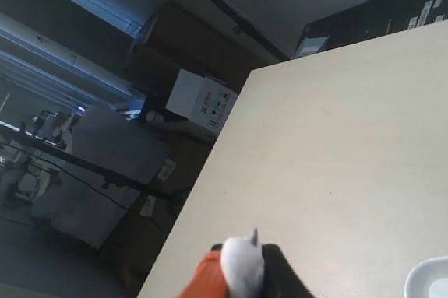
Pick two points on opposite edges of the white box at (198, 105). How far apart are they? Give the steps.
True size: about 25.8 cm
Edges: (188, 132), (210, 78)
Apparent size = sqrt((210 - 188)^2 + (132 - 78)^2) = 58 px
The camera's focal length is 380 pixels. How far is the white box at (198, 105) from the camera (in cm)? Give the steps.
Depth = focal length * true size / apparent size = 380 * 25.8 / 58 = 169.0 cm
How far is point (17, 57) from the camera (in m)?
2.58
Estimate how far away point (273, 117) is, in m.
0.78
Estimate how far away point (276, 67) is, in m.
0.88
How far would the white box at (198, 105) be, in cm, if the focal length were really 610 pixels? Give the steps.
Depth = focal length * true size / apparent size = 610 * 25.8 / 58 = 271.3 cm
